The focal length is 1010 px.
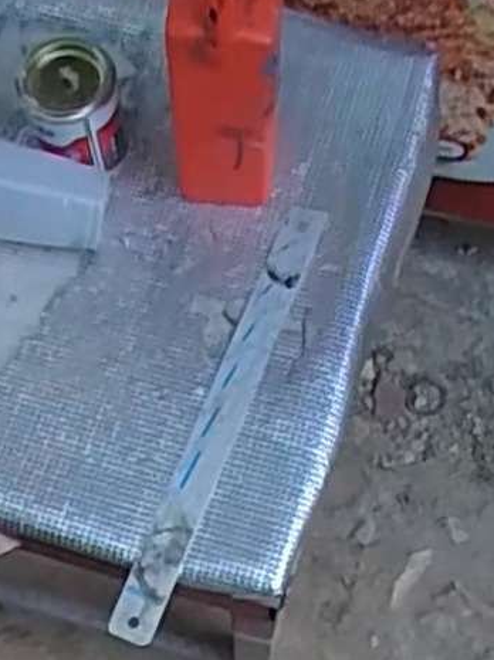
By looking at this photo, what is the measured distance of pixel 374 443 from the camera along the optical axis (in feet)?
4.71

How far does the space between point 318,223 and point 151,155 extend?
0.14m

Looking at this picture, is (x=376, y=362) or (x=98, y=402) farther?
(x=376, y=362)

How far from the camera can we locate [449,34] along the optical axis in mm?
1047

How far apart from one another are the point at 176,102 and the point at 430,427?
86.6cm

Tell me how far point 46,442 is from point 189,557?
0.13 metres

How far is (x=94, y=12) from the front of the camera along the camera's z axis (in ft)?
2.68

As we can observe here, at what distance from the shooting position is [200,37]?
616mm

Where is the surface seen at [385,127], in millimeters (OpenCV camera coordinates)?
(106, -154, 795)

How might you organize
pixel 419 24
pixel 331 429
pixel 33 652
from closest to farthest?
pixel 331 429, pixel 419 24, pixel 33 652

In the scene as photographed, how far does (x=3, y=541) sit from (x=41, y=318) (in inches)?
6.49

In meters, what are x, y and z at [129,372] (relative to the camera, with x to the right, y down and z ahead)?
(-0.085, 0.031, 0.723)

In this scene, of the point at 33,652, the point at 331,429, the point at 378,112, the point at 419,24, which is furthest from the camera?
the point at 33,652

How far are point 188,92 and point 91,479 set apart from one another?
26.6 cm

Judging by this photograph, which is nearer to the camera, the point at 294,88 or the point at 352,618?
the point at 294,88

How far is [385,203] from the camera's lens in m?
0.77

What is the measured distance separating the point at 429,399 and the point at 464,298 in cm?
15.0

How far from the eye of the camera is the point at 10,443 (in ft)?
2.31

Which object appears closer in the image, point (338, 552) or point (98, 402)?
point (98, 402)

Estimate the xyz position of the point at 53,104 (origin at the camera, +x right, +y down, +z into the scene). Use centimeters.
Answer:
(-13.8, -15.9, 73.0)

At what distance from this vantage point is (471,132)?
115.7cm

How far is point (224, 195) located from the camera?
75.7 cm

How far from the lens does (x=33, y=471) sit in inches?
27.35
